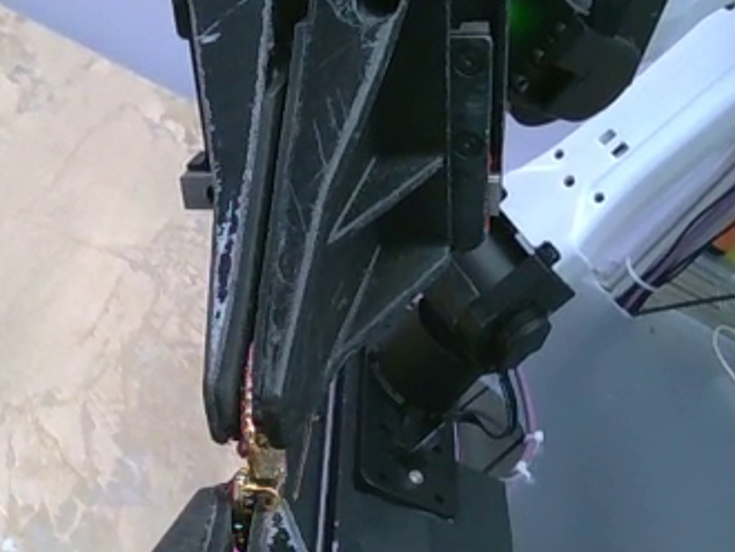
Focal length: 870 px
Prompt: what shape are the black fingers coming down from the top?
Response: They're long and tapered, narrowing to blunt, rounded tips.

Prompt: what depth is the spot located at 259,468 at
Measure in inches.
Response: ~5.5 inches

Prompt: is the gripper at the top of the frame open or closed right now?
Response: Nearly closed

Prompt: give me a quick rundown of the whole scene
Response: Two scuffed black gripper fingers come down from the top, with a thin red and gold item between their tips and another pair of dark tips below at the bottom edge. A tan, marbled surface is on the left. On the right are black mounting hardware, a white robot arm part and some cables against a grey background.

